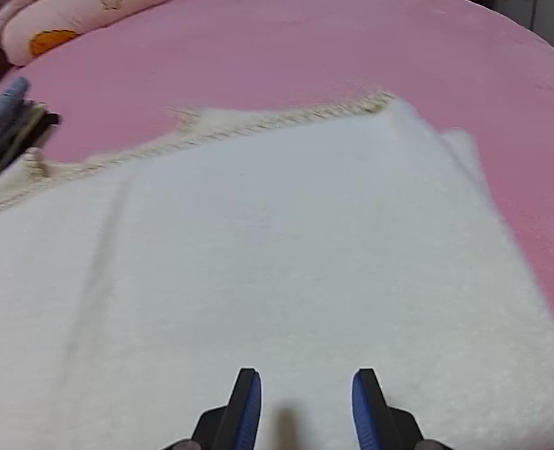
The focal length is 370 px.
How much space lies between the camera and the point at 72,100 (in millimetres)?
545

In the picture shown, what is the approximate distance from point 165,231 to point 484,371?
0.629 feet

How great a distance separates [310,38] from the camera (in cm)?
50.0

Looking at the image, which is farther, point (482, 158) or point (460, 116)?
point (460, 116)

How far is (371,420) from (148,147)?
303mm

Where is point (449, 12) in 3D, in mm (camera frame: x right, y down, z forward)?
(299, -404, 546)

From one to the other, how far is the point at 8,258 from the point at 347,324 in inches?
10.66

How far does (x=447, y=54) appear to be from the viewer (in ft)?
1.331

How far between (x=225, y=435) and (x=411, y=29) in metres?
0.579

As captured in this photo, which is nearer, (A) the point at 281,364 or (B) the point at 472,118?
(A) the point at 281,364

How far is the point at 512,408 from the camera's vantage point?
0.108m

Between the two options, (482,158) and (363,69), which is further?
(363,69)

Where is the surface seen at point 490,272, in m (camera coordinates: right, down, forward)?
(0.104, 0.020, 0.159)

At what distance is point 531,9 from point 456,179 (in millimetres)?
1528

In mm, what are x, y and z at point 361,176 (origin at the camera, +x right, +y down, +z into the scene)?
(53, -32, 228)

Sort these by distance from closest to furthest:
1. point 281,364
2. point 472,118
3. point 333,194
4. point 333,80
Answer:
point 281,364 → point 333,194 → point 472,118 → point 333,80

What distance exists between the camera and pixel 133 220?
0.240m

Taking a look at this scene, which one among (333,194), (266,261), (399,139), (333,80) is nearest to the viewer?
(266,261)

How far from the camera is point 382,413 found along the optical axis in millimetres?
86

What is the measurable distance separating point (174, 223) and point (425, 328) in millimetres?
159

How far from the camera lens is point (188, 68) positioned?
0.501 metres

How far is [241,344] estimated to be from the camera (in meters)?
0.161

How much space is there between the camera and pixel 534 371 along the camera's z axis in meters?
0.116
